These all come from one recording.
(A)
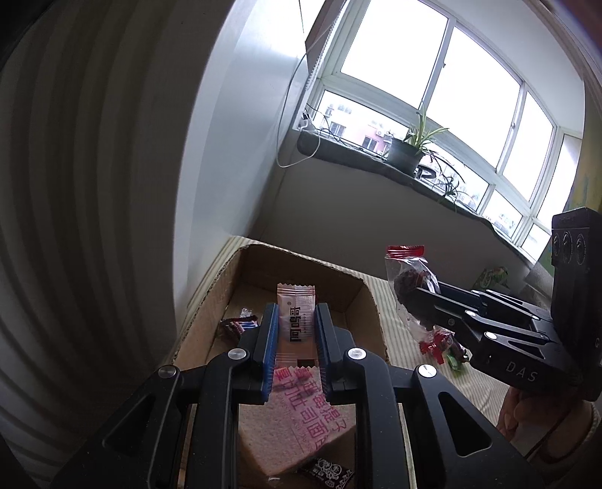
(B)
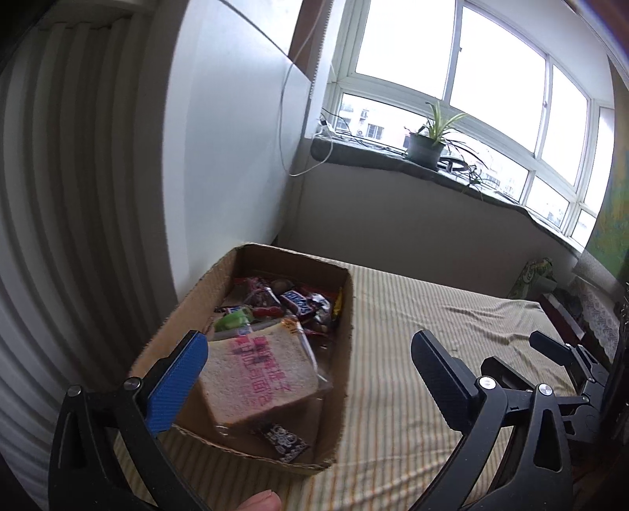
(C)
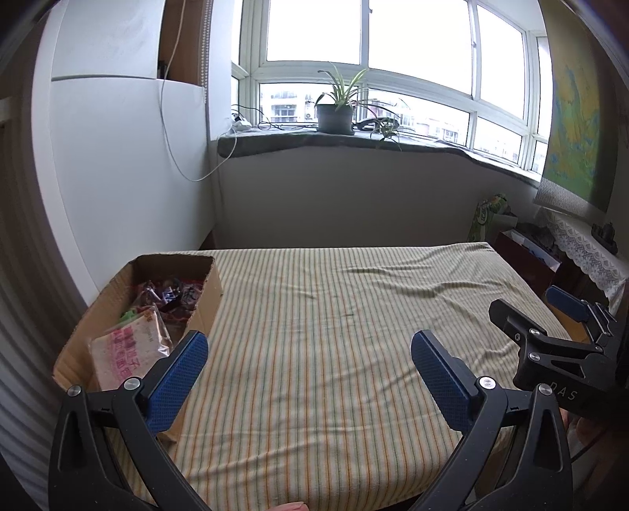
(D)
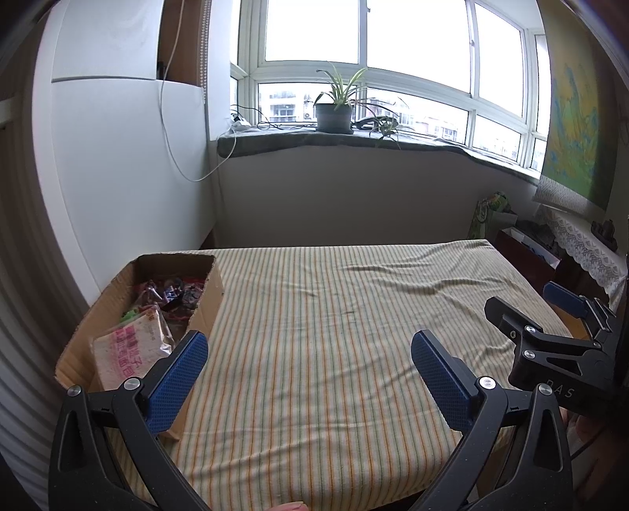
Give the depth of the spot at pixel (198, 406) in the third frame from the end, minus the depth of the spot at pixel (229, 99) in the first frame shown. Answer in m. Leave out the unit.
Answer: 0.025
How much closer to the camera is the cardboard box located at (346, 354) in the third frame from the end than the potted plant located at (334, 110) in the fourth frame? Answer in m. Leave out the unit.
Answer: 0.522
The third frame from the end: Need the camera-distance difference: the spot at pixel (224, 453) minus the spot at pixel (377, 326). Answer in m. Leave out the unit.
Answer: -0.183
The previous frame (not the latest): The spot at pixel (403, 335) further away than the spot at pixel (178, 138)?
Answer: nope
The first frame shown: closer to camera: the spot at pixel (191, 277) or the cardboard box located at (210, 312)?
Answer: cardboard box located at (210, 312)
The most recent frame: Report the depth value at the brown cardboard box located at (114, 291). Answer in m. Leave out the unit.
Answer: 0.278
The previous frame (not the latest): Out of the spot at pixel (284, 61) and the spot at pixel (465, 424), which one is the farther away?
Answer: spot at pixel (284, 61)
